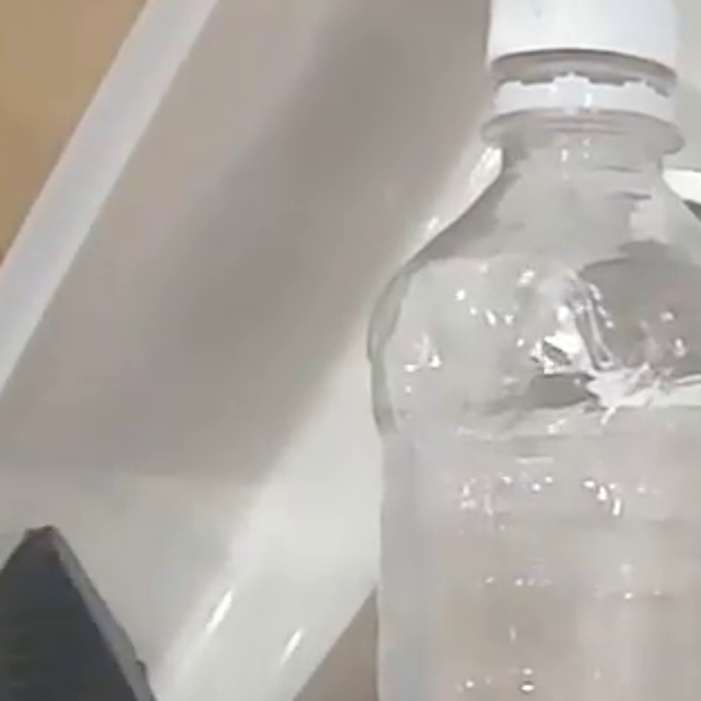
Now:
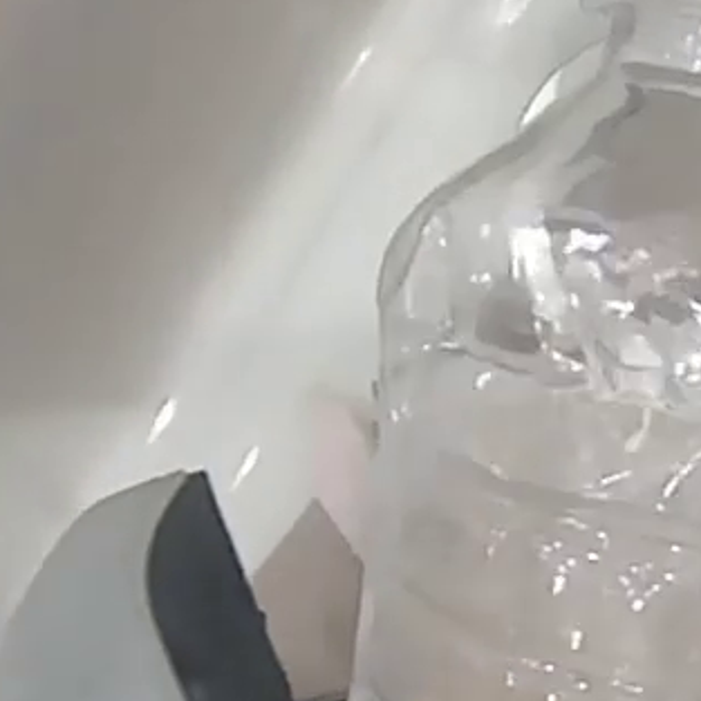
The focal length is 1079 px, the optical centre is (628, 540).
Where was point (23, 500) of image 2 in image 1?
[187, 556]
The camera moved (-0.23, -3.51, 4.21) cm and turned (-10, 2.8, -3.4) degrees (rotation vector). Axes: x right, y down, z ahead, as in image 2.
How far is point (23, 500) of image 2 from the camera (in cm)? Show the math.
Same point in image 1: (187, 556)
Lens distortion: too large to triangulate
Estimated depth: about 17.8 cm
